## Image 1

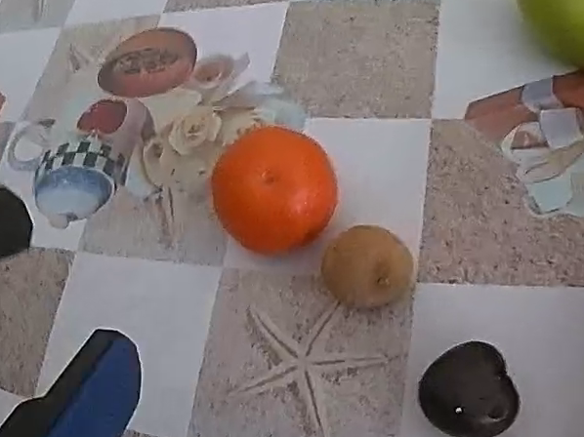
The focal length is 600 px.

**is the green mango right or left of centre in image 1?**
Right.

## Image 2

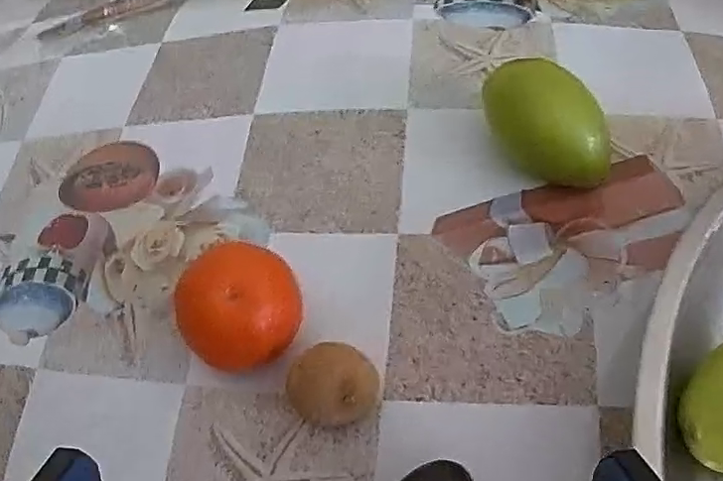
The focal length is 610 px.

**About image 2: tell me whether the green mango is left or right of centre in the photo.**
Right.

